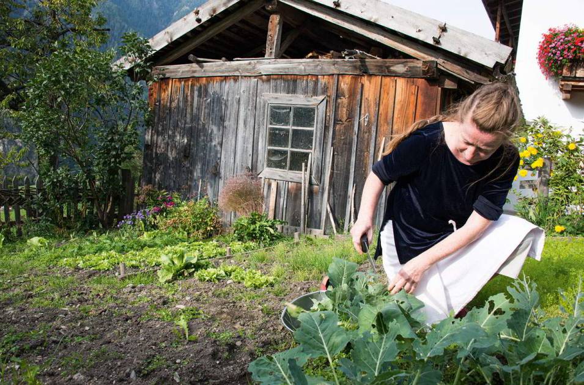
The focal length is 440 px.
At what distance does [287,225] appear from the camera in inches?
279

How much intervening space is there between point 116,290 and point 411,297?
2833 millimetres

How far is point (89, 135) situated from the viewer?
7863mm

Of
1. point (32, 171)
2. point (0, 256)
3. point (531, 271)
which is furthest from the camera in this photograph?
point (32, 171)

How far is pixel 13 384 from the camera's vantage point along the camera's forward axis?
1.93 m

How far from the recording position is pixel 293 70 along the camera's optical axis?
6.88 meters

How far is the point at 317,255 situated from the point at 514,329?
2802mm

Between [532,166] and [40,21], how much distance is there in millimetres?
11203

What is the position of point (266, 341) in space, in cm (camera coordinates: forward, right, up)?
(257, -15, -88)

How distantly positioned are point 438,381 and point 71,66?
24.7 feet

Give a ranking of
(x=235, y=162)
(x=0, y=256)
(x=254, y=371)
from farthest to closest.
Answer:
(x=235, y=162)
(x=0, y=256)
(x=254, y=371)

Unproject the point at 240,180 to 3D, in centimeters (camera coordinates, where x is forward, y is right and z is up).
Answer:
(720, -86, 20)

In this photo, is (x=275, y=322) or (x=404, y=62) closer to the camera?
(x=275, y=322)

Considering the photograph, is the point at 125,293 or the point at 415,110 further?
the point at 415,110

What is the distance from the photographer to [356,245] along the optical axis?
2.41 m

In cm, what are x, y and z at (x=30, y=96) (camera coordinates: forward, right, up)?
(703, -423, 155)

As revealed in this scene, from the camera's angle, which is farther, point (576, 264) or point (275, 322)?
point (576, 264)

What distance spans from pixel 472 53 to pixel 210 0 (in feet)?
13.6

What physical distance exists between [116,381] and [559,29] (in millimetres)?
8786

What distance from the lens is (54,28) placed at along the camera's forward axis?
10484 mm

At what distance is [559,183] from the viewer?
243 inches

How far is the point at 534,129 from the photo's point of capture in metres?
6.50

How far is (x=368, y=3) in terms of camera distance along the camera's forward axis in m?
5.92
